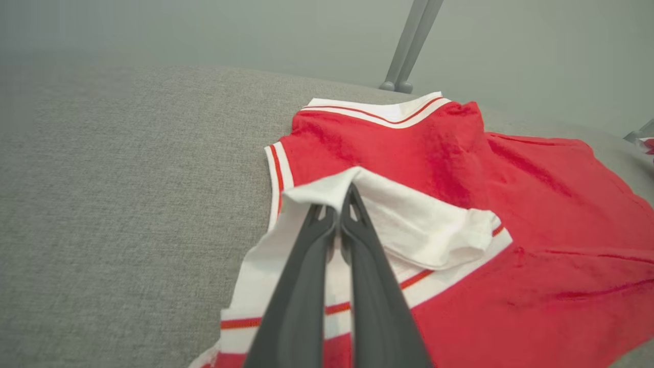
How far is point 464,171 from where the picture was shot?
185 millimetres

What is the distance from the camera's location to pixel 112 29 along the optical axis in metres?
0.480

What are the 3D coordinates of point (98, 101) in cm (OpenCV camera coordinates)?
(-19.3, -6.2, 20.0)

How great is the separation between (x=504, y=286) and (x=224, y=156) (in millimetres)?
198

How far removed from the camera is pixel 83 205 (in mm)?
139

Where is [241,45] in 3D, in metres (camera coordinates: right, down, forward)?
(-0.185, -0.280, 0.527)

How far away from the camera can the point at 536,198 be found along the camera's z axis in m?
0.216

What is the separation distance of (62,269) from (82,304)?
24mm

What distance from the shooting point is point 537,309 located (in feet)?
0.442

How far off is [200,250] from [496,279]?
168 millimetres

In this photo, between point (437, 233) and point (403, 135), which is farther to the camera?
point (403, 135)

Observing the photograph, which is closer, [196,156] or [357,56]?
[196,156]

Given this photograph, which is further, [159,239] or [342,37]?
[342,37]

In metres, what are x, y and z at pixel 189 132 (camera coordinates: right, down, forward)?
(-0.110, -0.034, 0.194)

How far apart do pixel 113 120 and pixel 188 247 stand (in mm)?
132

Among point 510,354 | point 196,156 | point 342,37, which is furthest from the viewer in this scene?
point 342,37

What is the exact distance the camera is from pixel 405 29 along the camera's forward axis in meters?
0.535

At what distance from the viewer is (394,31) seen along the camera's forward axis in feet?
1.759

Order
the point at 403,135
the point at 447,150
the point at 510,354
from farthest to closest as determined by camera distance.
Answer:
1. the point at 403,135
2. the point at 447,150
3. the point at 510,354

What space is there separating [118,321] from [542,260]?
24.9 cm

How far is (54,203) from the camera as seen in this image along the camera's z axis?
0.449 ft

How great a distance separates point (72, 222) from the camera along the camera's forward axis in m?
0.132

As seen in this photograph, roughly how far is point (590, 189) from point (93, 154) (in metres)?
0.434
